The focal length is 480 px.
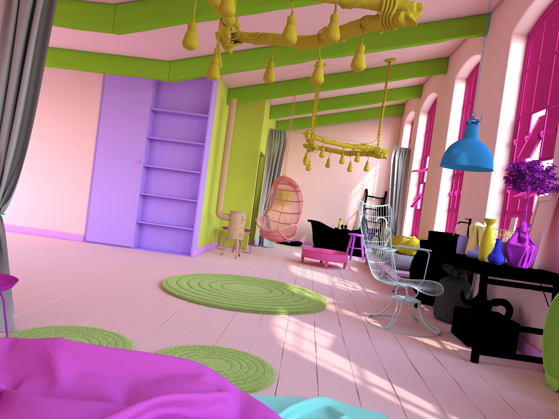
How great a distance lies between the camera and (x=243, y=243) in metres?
10.1

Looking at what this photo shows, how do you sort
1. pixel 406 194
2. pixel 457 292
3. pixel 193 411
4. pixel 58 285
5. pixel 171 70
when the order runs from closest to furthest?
1. pixel 193 411
2. pixel 58 285
3. pixel 457 292
4. pixel 171 70
5. pixel 406 194

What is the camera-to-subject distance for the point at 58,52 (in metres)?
7.21

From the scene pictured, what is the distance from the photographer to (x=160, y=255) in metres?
7.69

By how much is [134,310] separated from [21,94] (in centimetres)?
194

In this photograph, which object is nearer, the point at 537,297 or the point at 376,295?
the point at 537,297

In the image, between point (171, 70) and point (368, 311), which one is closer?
point (368, 311)

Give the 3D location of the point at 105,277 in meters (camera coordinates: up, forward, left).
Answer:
(-0.70, 5.43, 1.95)

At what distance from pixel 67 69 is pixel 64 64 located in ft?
2.94

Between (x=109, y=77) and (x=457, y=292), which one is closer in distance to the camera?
(x=457, y=292)

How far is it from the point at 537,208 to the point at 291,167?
9049mm

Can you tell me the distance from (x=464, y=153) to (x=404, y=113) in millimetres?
8442

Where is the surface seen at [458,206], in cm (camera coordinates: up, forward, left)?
(14, 783, -289)

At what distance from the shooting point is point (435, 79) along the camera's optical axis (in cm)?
967

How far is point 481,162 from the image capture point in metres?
4.73

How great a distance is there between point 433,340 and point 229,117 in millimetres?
5552

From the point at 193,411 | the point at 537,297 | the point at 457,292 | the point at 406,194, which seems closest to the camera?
the point at 193,411

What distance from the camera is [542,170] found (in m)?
4.09

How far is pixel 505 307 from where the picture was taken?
4710 millimetres

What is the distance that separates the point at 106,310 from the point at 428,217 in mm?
6331

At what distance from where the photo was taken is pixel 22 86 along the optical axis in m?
3.35

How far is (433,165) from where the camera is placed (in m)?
8.91

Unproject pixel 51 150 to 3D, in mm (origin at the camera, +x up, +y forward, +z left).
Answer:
(1080, 8069, 3799)
